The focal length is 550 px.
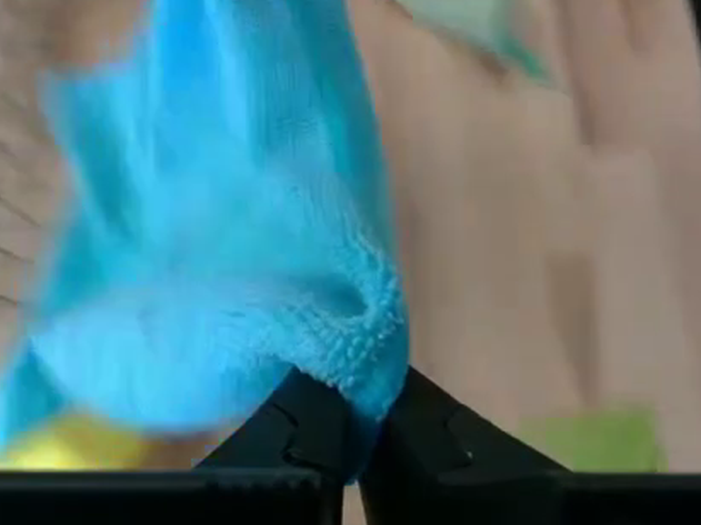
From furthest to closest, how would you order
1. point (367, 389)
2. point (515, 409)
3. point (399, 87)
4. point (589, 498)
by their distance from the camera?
point (399, 87), point (515, 409), point (367, 389), point (589, 498)

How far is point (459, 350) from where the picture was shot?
1.203ft

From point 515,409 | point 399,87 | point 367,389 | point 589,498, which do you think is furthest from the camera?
point 399,87

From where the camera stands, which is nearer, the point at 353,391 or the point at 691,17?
the point at 353,391

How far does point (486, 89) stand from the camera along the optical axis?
40.2 centimetres

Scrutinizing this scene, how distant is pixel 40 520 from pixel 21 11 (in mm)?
488

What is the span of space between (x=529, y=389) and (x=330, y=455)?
329mm

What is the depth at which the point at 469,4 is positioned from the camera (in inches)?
16.18

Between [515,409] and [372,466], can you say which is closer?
[372,466]

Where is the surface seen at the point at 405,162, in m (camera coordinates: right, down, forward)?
(0.037, -0.069, 0.390)

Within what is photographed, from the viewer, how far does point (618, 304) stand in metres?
0.38

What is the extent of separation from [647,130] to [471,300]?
0.17 m

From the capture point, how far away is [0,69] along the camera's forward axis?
396 millimetres

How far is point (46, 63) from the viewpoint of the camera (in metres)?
0.40

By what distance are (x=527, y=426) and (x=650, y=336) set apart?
0.10m

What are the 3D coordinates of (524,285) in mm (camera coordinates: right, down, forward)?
(114, 15, 376)

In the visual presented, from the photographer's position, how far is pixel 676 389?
1.200ft

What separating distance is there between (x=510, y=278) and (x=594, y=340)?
0.07 metres

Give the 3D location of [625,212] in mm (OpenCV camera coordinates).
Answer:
(184, -34, 388)

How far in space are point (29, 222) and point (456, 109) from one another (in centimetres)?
31.4

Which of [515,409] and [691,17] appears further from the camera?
[691,17]

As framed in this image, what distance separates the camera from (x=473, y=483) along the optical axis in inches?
2.08

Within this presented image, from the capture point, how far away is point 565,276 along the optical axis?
0.38 m
